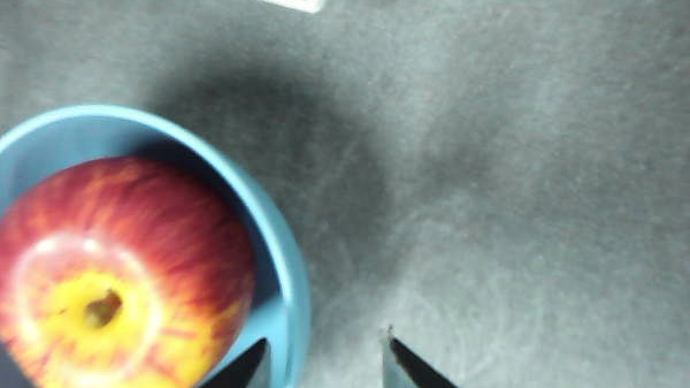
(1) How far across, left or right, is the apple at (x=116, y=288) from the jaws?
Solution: 0.056 m left
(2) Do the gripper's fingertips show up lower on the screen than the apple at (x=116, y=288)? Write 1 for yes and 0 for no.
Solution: 1
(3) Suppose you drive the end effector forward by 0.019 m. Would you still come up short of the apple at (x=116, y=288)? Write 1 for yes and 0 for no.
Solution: 0
